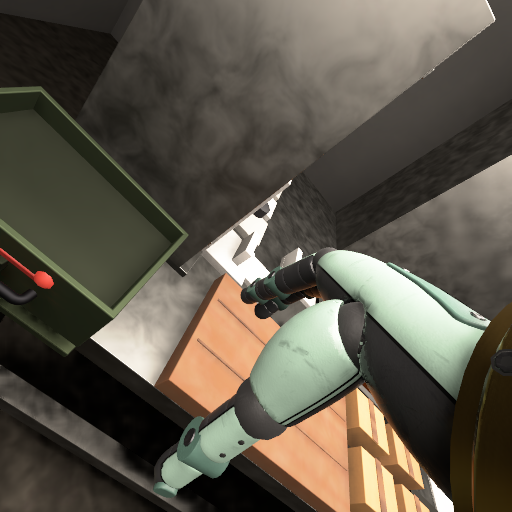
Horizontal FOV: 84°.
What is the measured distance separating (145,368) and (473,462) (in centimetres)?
44.7

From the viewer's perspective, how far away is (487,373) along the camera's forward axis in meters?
0.042

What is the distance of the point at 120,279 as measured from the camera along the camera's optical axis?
1.123 ft

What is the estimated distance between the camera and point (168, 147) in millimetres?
424

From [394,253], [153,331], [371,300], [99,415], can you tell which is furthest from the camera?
[394,253]

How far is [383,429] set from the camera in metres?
0.717

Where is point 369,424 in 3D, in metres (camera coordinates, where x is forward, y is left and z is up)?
(0.678, -0.273, -0.405)

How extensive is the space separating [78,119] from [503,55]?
2544 millimetres

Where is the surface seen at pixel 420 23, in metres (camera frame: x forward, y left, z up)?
(0.293, -0.171, 0.241)

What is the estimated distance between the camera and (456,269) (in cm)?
131.6

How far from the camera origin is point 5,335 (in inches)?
34.10

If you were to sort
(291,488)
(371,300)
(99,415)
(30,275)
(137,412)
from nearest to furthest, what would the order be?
(371,300)
(30,275)
(291,488)
(99,415)
(137,412)

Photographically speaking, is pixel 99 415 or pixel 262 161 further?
pixel 99 415

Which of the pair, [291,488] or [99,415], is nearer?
[291,488]

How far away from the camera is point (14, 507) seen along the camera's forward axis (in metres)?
0.716

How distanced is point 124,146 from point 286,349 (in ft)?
1.518

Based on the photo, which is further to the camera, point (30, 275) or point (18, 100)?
point (18, 100)

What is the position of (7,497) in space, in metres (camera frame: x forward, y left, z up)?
(0.715, 0.630, -0.612)

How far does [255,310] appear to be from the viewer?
18.5 cm

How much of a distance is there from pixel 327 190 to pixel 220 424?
101.59 inches

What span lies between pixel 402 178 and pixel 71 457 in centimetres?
181.1

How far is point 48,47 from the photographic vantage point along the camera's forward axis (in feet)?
5.352

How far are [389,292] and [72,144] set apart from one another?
447mm
